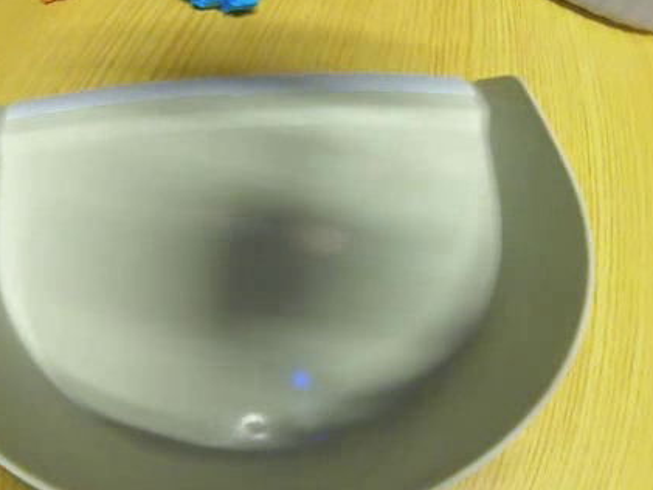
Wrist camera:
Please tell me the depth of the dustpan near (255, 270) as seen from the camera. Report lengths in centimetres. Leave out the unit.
16
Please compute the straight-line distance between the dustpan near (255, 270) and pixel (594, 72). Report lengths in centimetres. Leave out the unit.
21
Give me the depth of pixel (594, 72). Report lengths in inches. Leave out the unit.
9
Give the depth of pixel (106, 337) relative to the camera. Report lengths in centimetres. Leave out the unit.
15
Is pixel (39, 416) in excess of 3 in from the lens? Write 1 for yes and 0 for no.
1
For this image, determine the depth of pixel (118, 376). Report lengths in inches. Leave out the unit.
6
